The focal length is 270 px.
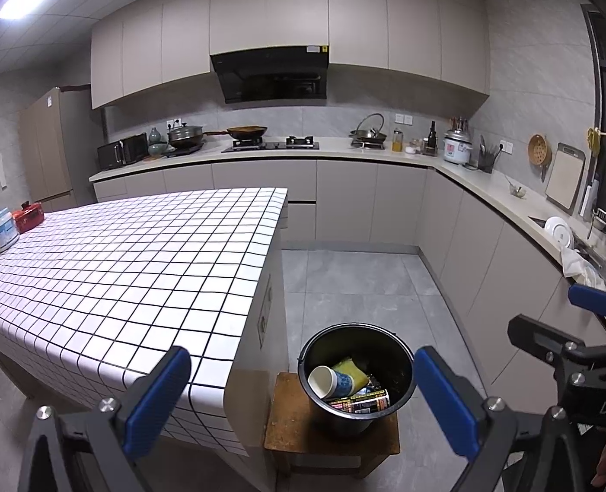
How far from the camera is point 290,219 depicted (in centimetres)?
196.6

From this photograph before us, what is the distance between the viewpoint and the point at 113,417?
0.055m

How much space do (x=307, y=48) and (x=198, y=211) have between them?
5.317 ft

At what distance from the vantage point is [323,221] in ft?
6.450

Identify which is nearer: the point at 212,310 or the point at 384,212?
the point at 212,310

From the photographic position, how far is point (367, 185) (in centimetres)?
179.9

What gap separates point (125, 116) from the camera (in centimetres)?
200.2

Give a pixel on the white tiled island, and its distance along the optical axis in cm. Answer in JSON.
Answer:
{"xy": [126, 272], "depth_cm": 38.2}

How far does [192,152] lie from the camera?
197.8 cm

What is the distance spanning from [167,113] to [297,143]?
1.321 m

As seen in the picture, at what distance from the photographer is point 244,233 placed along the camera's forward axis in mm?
508

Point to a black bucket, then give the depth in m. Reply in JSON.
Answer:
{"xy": [400, 369], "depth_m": 0.510}

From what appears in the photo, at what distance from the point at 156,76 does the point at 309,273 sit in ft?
6.656

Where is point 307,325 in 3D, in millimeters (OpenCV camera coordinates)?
(26, 443, 1414)

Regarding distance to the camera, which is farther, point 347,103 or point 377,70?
point 347,103

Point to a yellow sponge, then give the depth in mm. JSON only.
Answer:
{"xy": [353, 369], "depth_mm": 544}

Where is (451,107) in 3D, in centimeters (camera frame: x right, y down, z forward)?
(132.1, -128.0, 186.3)

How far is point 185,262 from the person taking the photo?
16.26 inches

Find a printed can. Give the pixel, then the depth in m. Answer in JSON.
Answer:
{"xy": [362, 404], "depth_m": 0.446}

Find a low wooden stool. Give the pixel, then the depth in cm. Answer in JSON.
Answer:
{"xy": [290, 432], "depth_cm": 52.3}

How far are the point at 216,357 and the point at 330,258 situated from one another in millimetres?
1795

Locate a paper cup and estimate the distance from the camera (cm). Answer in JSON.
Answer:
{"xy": [329, 381], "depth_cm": 45.9}

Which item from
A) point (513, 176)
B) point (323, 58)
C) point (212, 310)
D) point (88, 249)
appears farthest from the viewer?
point (323, 58)
